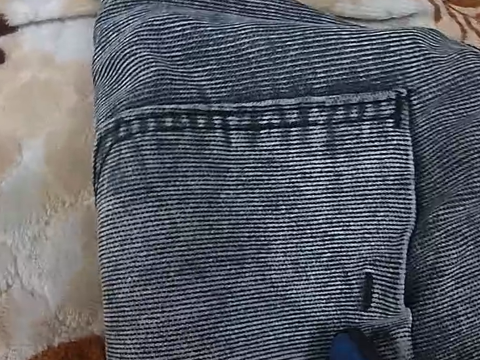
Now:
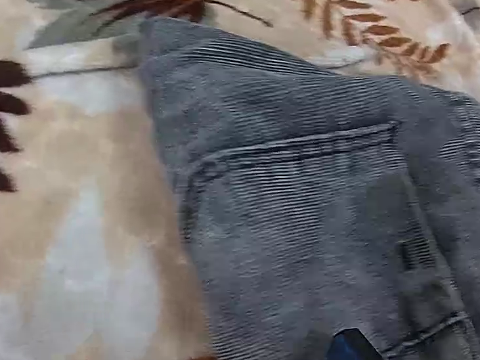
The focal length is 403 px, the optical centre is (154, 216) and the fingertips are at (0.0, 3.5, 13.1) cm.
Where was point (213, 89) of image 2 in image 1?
[152, 36]
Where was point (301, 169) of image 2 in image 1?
[248, 141]
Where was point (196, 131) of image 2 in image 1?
[120, 82]
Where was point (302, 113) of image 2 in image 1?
[263, 71]
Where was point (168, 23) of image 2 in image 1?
out of view
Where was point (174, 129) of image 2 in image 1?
[101, 79]
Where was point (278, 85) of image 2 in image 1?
[237, 31]
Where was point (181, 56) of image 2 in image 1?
out of view
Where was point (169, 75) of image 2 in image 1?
[109, 18]
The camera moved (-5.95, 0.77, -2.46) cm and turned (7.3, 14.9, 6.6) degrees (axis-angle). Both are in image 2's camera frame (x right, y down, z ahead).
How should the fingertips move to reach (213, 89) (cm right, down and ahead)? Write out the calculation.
Match in image 1: (152, 36)
Lens distortion: large, but it has little effect on this depth
Without the rotation = (152, 36) rotated by (-7.3, -14.9, -6.6) degrees = (29, 96)
Parallax in x = 29 - 213 = -184 px
Pixels from centre = 29 - 154 = -125 px
Depth = (focal length · move right - pixels from centre · move ahead) / parallax = (403 · (-5.95) - (-125) · (-2.46)) / (-184) = (-2397.85 - 307.5) / (-184) = -2705.35 / (-184) = 14.7 cm
Right of the camera ≈ 2.3 cm
Down from the camera ≈ -4.8 cm
From the fingertips = (right, down, depth) - fingertips = (2.3, -4.8, 14.7) - (0.0, 3.5, 13.1) = (2.3, -8.3, 1.6) cm
Would the fingertips close on that exact spot? no
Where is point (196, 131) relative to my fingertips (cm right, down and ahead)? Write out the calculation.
Match in image 1: (120, 82)
Lens distortion: small
Without the rotation = (120, 82) rotated by (-7.3, -14.9, -6.6) degrees = (0, 142)
Parallax in x = 0 - 196 = -196 px
Pixels from centre = 0 - 154 = -154 px
Depth = (focal length · move right - pixels from centre · move ahead) / parallax = (403 · (-5.95) - (-154) · (-2.46)) / (-196) = (-2397.85 - 378.84) / (-196) = -2776.69 / (-196) = 14.2 cm
Right of the camera = (x - centre x) · depth / focal length = (196 - 154) · 14.2 / 403 = 1.5 cm
Down from the camera = (y - centre y) · depth / focal length = (131 - 216) · 14.2 / 403 = -3.0 cm
From the fingertips = (right, down, depth) - fingertips = (1.5, -3.0, 14.2) - (0.0, 3.5, 13.1) = (1.5, -6.5, 1.1) cm
Would the fingertips close on that exact spot? no
